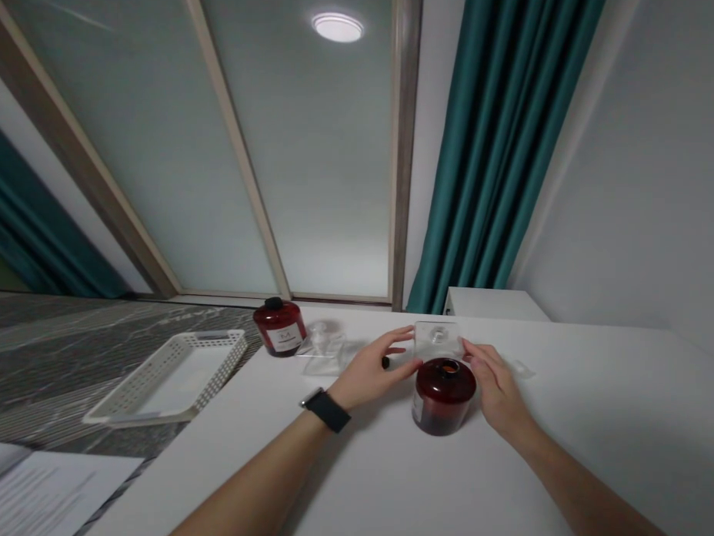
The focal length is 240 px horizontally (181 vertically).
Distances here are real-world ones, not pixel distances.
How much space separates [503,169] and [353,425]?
1138 mm

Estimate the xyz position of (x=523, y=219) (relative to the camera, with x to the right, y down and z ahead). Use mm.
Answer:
(743, -293, 958)

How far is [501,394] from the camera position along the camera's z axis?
249 millimetres

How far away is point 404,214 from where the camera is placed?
1221mm

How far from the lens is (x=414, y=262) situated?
1.338 m

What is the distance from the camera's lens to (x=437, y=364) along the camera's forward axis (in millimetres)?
280

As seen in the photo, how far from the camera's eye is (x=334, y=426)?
294mm

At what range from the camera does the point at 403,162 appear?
107.5 cm

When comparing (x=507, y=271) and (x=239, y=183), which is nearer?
(x=507, y=271)

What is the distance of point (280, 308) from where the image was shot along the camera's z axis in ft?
1.528

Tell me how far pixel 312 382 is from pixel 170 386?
0.501m

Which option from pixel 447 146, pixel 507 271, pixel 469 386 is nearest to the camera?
pixel 469 386

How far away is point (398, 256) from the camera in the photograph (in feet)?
4.612

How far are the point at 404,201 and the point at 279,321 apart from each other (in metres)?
0.985

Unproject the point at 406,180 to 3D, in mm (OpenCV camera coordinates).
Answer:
(236, -547, 1119)

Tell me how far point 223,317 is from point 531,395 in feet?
3.250

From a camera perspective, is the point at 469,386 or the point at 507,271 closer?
the point at 469,386

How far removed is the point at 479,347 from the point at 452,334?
0.047m

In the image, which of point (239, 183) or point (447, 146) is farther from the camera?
point (239, 183)

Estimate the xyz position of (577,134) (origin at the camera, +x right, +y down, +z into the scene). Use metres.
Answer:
(0.909, -0.741, 0.844)

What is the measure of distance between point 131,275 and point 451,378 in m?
2.714

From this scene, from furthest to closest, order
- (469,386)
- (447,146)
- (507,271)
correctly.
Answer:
(507,271), (447,146), (469,386)

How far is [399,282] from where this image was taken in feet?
4.965
